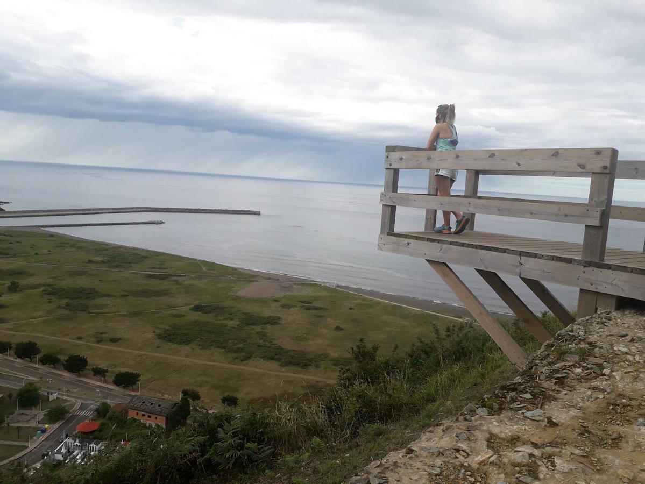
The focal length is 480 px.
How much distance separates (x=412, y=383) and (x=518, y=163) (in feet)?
13.5

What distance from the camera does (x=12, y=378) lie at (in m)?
29.2

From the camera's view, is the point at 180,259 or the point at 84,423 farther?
the point at 180,259

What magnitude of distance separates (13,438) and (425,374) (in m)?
23.7

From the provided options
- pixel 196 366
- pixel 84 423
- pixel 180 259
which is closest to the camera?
pixel 84 423

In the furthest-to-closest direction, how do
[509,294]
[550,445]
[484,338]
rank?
[484,338] > [509,294] > [550,445]

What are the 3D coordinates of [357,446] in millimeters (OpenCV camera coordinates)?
(405, 2373, 5617)

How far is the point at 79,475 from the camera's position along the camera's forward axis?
20.5 ft

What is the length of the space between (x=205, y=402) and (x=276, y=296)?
24.7 meters

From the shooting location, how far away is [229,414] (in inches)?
265

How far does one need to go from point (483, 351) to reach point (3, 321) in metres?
42.1

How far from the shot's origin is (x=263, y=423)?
6.52 meters

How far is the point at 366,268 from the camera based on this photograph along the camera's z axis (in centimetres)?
6988

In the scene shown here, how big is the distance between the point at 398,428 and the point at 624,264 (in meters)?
3.24

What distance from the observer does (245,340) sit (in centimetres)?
3697

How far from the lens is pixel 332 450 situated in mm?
5758

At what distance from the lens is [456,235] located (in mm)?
7656

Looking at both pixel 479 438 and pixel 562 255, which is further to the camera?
pixel 562 255

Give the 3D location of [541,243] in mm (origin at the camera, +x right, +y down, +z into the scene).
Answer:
(3338, 21, 7387)

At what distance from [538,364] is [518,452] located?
171 centimetres

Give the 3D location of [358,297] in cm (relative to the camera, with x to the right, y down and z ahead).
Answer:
(378, 583, 5075)

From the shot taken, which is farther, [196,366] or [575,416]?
[196,366]

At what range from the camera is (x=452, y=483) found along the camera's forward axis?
3.55m
